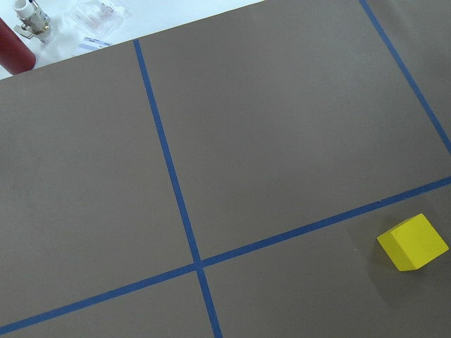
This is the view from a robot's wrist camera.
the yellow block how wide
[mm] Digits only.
64

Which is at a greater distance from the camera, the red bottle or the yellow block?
red bottle

